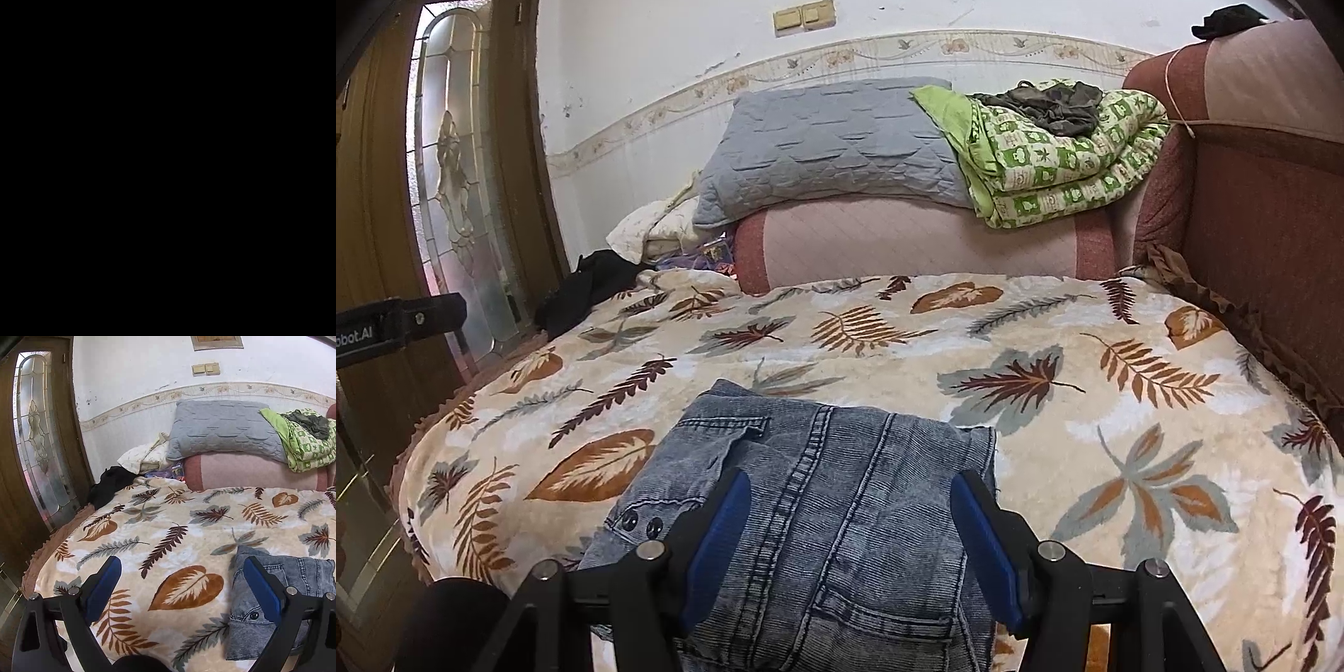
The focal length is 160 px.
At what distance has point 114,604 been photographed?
28.3 centimetres

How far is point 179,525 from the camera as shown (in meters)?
0.53

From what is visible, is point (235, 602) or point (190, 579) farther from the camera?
point (190, 579)

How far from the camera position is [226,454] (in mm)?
716

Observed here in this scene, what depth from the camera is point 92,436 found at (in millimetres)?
1205

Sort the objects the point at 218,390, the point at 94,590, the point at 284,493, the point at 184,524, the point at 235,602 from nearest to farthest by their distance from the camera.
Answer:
the point at 94,590, the point at 235,602, the point at 184,524, the point at 284,493, the point at 218,390

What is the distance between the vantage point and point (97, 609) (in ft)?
0.22

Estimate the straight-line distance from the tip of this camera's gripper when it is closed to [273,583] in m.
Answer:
0.08

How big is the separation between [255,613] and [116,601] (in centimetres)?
28.2

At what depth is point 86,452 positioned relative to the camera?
1.21 m

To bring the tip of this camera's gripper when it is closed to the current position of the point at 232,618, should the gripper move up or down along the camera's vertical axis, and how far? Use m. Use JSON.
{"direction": "down", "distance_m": 0.143}

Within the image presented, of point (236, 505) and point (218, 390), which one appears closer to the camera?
point (236, 505)

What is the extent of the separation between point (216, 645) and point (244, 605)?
8.8 centimetres

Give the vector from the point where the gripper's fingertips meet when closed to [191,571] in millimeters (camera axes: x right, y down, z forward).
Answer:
(42, 115, 219)

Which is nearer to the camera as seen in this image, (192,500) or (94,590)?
(94,590)

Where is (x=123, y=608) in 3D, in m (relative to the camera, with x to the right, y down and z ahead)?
(-0.099, 0.217, 0.272)

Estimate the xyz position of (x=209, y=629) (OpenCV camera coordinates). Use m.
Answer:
(0.068, 0.221, 0.209)

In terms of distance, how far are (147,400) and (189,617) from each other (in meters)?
1.19

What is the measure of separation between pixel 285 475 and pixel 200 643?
0.76 m

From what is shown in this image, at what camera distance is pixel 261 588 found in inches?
2.64

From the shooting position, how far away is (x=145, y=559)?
405 mm

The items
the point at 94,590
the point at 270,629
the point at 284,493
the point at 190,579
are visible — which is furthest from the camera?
the point at 284,493

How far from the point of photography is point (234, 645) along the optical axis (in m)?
0.16

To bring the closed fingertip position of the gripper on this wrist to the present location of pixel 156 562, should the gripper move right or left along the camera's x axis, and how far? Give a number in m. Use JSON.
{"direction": "left", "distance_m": 0.041}

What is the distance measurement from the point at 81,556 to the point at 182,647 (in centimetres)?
41.0

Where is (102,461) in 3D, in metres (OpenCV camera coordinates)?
(-0.576, -0.375, 1.286)

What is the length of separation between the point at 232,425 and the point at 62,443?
1172 mm
